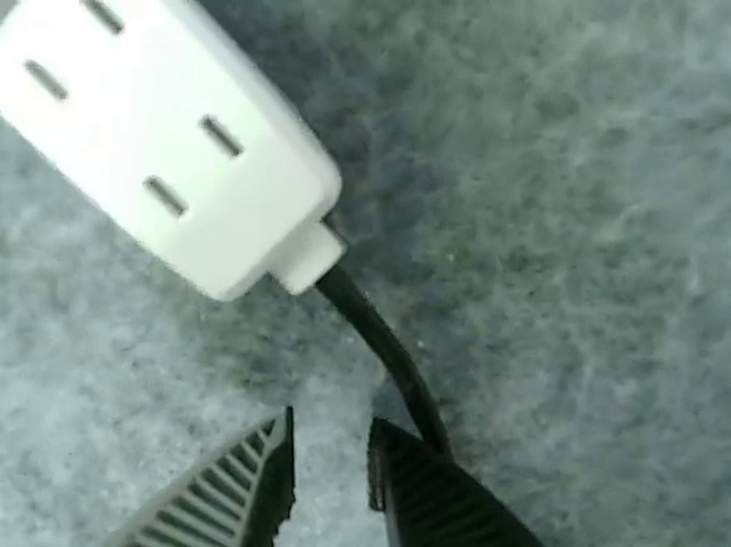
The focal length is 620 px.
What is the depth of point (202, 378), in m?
0.113
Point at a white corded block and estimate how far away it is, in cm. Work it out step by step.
Location: (134, 93)
Opposite edges: (105, 210), (247, 58)
Size in pixels = √((247 - 105)² + (210 - 58)²) = 208 px
Real size ≈ 2.8 cm
Distance = focal length · real size / size in pixels = 620 · 2.8 / 208 = 8.3 cm
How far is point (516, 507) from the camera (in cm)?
12.2
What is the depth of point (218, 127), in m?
0.082
